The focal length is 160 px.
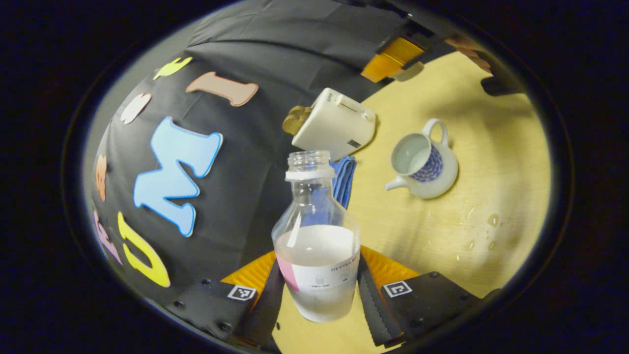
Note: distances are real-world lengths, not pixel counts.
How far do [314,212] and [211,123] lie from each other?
503 millimetres

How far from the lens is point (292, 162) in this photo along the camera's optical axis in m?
0.095

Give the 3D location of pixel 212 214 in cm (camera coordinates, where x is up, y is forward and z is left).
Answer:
(-11.3, 38.8, 30.5)

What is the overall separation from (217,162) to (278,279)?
1.412 feet

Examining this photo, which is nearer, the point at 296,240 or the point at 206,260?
the point at 296,240

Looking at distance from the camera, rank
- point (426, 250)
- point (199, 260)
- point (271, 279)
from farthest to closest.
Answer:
1. point (199, 260)
2. point (426, 250)
3. point (271, 279)

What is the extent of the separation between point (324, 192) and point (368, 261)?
7.0cm

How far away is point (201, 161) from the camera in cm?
38.2

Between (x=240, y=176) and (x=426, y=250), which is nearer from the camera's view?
(x=426, y=250)

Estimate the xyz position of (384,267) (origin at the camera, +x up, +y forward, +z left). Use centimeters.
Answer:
(-6.9, 8.7, -4.9)

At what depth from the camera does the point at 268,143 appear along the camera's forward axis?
0.456m

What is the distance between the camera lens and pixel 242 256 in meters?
0.410

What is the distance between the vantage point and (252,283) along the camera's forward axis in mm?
73

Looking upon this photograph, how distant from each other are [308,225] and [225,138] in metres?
0.452

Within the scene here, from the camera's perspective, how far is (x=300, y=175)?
0.302 feet

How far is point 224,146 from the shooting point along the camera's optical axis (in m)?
0.409

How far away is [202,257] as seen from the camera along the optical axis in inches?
14.19

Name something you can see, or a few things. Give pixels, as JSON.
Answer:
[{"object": "worktop", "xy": [491, 162]}, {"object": "open teapot", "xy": [423, 164]}, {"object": "uncapped water bottle", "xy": [316, 241]}]
